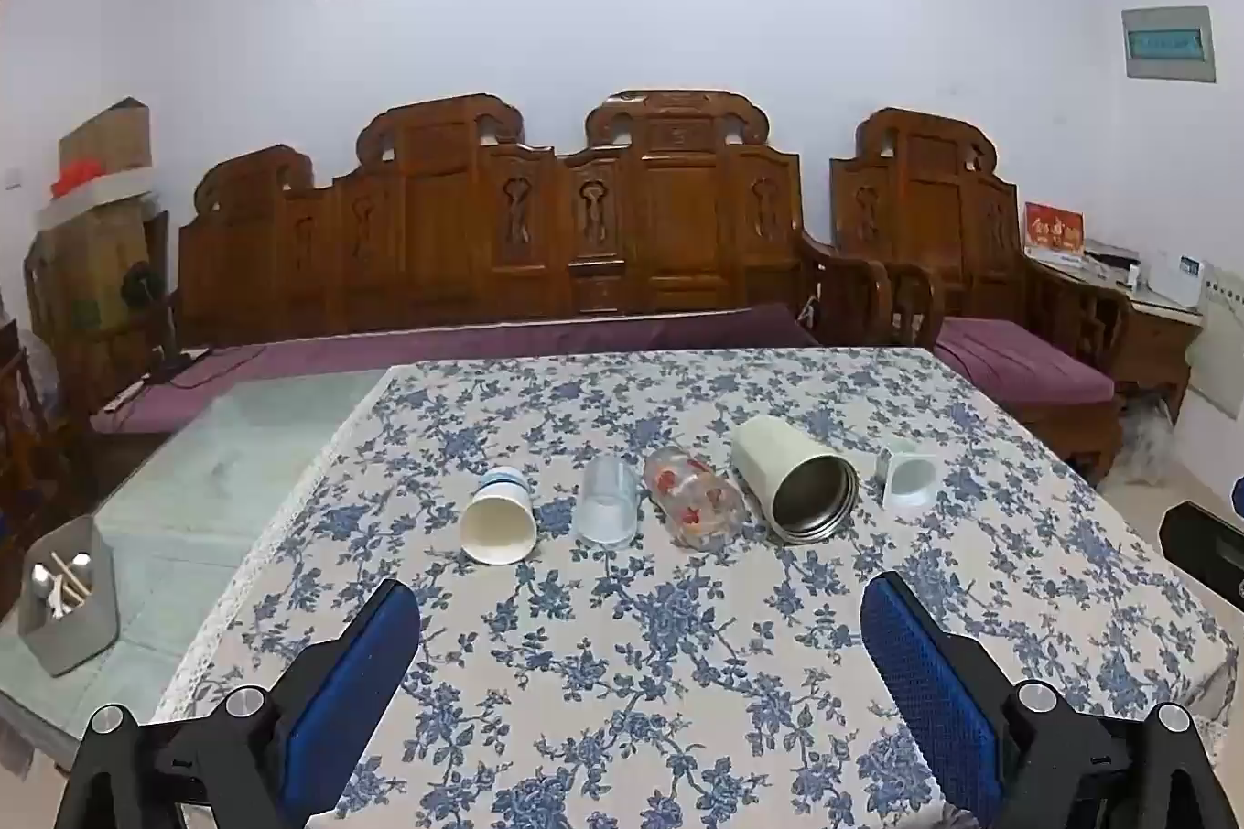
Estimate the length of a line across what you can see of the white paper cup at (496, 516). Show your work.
True size: about 6.6 cm
Edge pixels: (459, 516), (535, 516)
Size in pixels = 535 - 459 = 76 px
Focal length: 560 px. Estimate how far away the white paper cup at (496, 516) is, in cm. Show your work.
Depth = focal length * true size / size in pixels = 560 * 6.6 / 76 = 48.6 cm
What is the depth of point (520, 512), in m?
0.474
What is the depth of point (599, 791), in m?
0.292
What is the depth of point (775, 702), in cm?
35.1
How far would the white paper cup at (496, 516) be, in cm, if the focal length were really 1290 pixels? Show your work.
Depth = focal length * true size / size in pixels = 1290 * 6.6 / 76 = 112.0 cm
